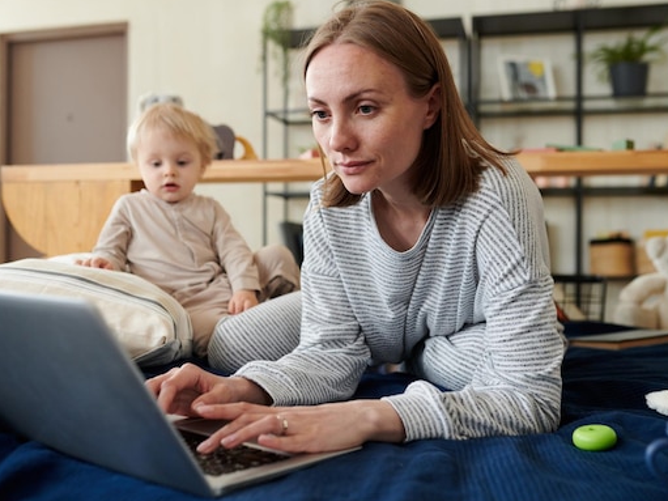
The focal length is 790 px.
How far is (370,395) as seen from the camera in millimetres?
1187

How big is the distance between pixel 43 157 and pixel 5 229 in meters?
0.49

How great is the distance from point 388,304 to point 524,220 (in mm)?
249

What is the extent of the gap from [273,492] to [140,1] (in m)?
4.37

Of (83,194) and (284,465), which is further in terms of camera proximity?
(83,194)

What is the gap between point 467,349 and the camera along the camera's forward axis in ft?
3.85

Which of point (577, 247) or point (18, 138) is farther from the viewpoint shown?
point (18, 138)

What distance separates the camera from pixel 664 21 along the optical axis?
13.0 feet

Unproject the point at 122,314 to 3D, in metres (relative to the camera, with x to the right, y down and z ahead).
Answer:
(-0.35, 0.11, 1.30)

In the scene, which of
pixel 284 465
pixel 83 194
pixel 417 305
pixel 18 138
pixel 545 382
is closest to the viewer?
pixel 284 465

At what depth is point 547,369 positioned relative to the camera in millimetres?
970

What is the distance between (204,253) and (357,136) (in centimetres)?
94

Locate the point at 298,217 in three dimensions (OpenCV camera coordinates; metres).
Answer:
(-0.20, -0.18, 4.42)

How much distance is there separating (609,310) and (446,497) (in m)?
3.51

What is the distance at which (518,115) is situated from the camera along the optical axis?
4.10 meters

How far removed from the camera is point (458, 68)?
416cm

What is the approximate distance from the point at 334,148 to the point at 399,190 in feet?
0.54

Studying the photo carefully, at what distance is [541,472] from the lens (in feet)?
2.57

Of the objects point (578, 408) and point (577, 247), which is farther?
point (577, 247)

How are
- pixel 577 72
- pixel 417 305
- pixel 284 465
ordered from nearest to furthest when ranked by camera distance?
pixel 284 465 < pixel 417 305 < pixel 577 72

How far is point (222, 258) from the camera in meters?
1.83

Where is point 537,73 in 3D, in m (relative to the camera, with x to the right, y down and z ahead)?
(1.04, -0.90, 4.04)

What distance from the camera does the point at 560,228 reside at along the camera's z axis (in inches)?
161
